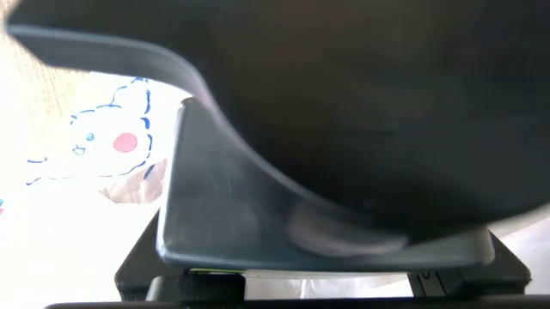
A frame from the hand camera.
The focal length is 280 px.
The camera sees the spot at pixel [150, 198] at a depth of 19 cm.
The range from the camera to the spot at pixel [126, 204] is 19 cm.
